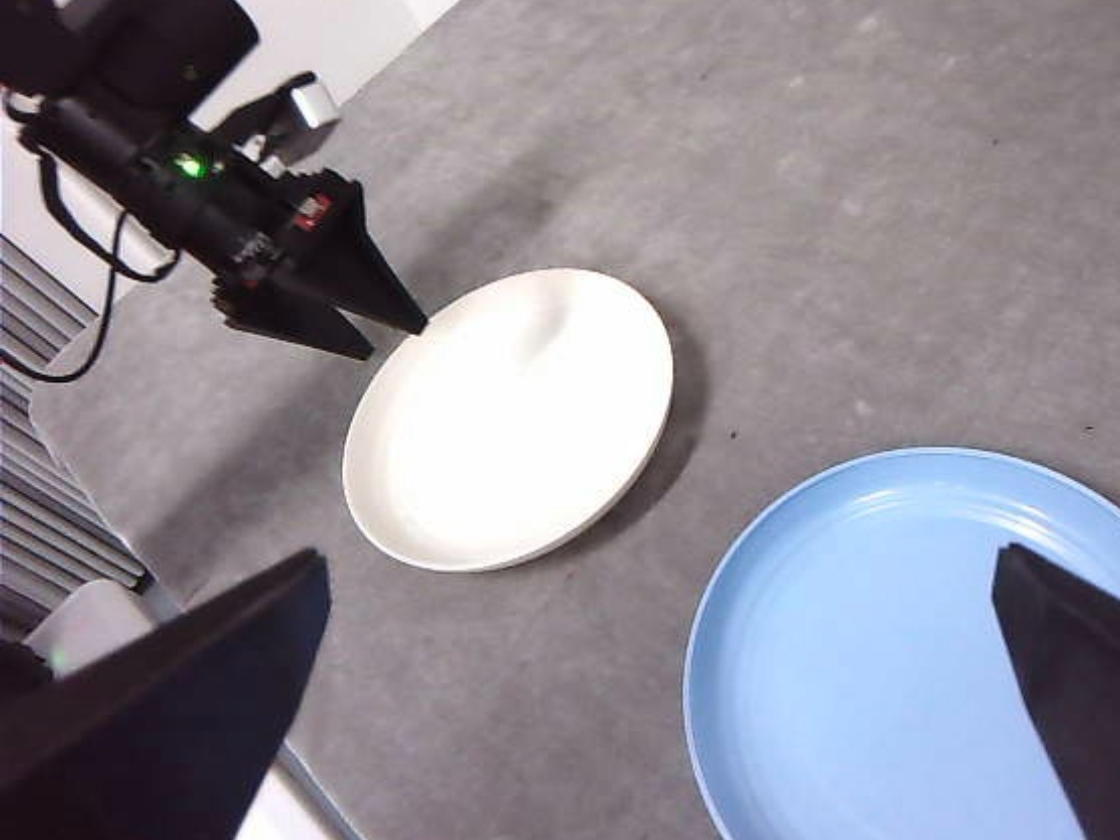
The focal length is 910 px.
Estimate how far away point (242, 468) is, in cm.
58.3
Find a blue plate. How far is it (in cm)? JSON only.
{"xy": [857, 712], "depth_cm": 36.8}
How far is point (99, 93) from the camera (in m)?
0.397
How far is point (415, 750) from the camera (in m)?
0.428
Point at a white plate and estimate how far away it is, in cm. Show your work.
Pixel: (504, 430)
Opposite edges: (382, 549), (637, 294)
Apparent size = sqrt((637 - 382)^2 + (549 - 294)^2) = 361 px
Real size: about 19.5 cm
Depth = focal length * real size / apparent size = 910 * 19.5 / 361 = 49.2 cm
